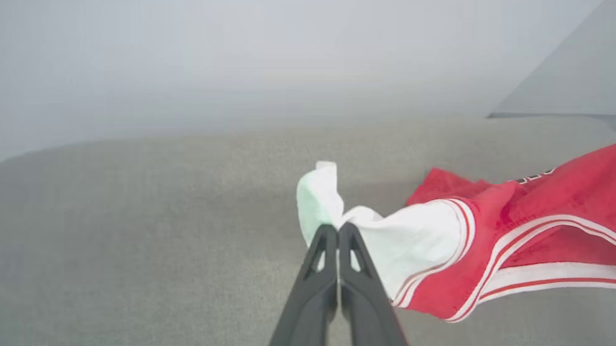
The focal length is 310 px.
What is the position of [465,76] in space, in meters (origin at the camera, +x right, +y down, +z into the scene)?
(0.345, -0.214, 0.639)

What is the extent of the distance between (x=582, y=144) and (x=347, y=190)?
0.55 metres

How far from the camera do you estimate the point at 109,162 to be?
38.2 centimetres

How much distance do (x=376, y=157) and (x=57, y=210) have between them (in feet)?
1.26

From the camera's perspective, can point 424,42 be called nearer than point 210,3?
No

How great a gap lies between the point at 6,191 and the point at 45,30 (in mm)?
196

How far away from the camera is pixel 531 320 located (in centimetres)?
35.8

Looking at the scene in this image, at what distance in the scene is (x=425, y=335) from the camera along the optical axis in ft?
1.08

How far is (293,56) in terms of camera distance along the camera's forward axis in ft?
1.64

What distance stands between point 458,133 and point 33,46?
61.5cm

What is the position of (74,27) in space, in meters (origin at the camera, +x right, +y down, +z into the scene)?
(-0.281, -0.177, 0.391)

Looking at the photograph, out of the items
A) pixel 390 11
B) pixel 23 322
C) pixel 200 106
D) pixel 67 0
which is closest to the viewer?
pixel 23 322

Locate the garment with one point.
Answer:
(568, 214)

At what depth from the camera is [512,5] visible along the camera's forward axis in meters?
0.48

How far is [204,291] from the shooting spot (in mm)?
320

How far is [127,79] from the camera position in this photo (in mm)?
484

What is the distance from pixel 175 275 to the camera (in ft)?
1.07

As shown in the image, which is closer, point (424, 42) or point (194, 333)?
point (194, 333)
